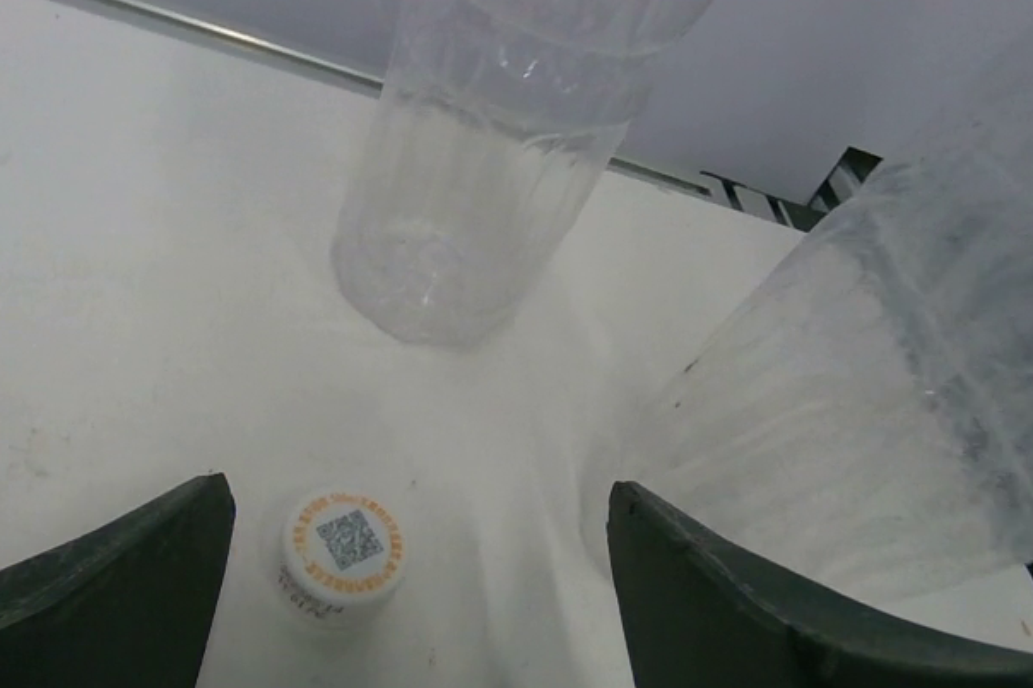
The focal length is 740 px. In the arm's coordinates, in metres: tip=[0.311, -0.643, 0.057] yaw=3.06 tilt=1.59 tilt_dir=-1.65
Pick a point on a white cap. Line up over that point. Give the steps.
White cap: pixel (342, 548)
Where the gripper would land: (385, 543)
Offset right in the image ≈ -0.010 m
Offset up in the image ≈ -0.003 m
Image right, in the arm's axes = (cos(yaw), sin(yaw)) = (cos(3.06), sin(3.06)) = (-0.997, 0.082)
Image up, in the arm's axes = (-sin(yaw), cos(yaw)) = (-0.082, -0.997)
Move = offset right * image right + offset up * image up = -0.010 * (-0.997, 0.082) + (-0.003) * (-0.082, -0.997) = (0.010, 0.002) m
New position = tip + move = (0.311, -0.643) + (0.010, 0.002) = (0.321, -0.641) m
Length of the move = sqrt(0.010^2 + 0.002^2) = 0.010 m
Lined up to begin with (within 0.02 m)? 0.010 < 0.02, so yes
